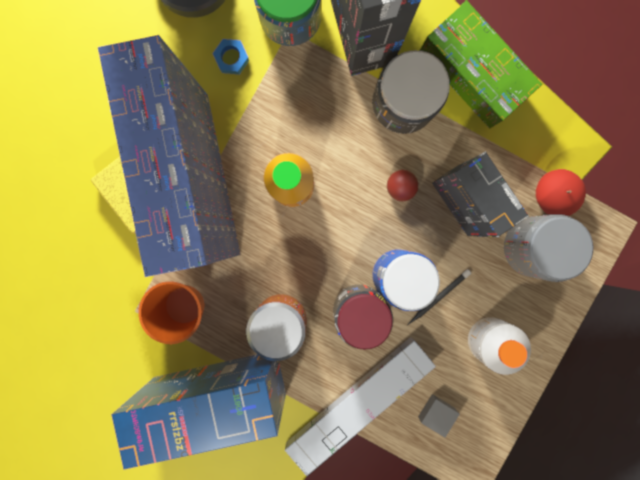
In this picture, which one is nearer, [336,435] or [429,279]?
[429,279]

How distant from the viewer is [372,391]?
948 mm

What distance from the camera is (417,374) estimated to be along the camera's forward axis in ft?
3.109

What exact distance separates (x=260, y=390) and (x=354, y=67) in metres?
0.404

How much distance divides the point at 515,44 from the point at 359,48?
41.94 inches

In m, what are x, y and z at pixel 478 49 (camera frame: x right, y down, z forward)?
(0.186, -0.224, 0.907)

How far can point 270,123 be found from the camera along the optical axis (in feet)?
3.220

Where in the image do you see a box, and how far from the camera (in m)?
[480,65], 0.907 m

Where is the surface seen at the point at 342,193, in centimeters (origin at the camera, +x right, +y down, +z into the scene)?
(2.9, -5.9, 98.2)

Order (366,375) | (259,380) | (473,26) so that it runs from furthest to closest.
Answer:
(366,375) → (473,26) → (259,380)

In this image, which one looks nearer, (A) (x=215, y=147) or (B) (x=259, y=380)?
(B) (x=259, y=380)

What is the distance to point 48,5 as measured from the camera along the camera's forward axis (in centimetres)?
98.0

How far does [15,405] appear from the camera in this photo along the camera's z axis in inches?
38.78

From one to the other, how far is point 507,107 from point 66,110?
549 mm

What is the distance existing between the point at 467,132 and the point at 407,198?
0.395ft

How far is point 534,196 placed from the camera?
983 mm

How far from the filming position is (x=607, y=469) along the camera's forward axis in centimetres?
111.7

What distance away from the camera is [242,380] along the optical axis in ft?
2.664
